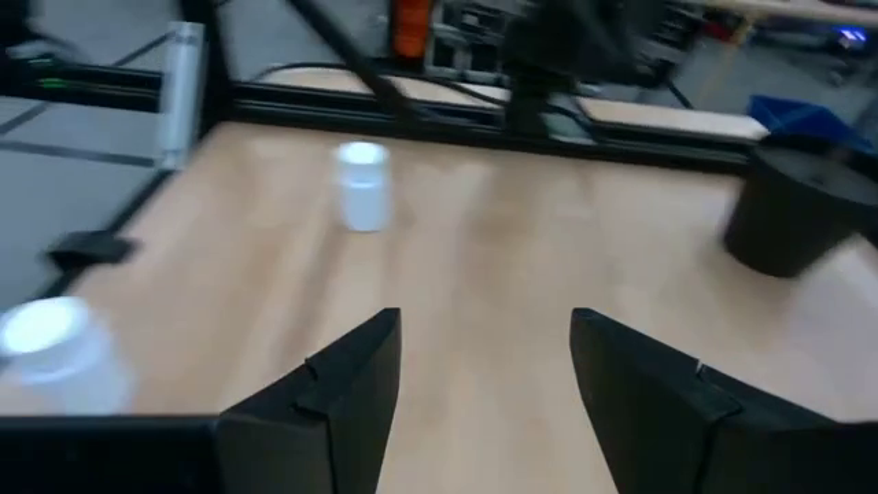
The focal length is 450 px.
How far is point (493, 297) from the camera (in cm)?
35.6
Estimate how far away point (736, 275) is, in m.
0.407
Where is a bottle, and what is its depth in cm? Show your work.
Pixel: (364, 166)
Edge pixels: (361, 141), (367, 231)
Size in pixels = sqrt((367 - 361)^2 + (231 - 141)^2) = 90 px
Actual size: about 7.8 cm
Depth = focal length * actual size / size in pixels = 450 * 7.8 / 90 = 39.0 cm
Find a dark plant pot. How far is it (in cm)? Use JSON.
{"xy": [800, 213], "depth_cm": 35.8}
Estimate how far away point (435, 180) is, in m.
0.472
